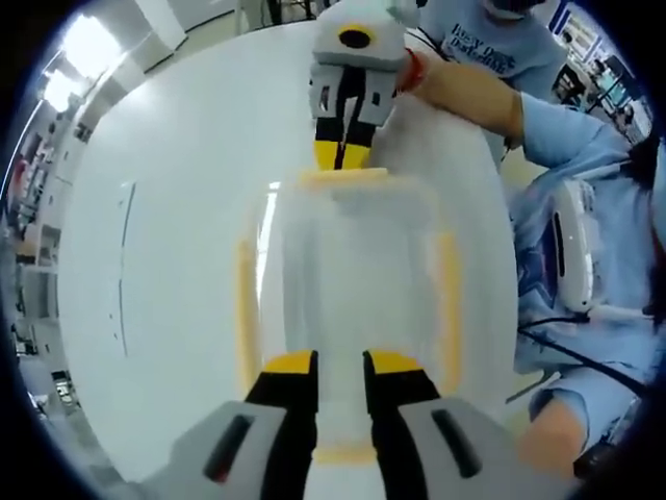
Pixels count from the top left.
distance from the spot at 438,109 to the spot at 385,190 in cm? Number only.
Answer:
16.4
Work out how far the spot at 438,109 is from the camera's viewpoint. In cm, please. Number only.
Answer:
24.1
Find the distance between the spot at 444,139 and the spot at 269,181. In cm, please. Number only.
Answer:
22.4
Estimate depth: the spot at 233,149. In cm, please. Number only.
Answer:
24.3
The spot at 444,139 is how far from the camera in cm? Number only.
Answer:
23.2
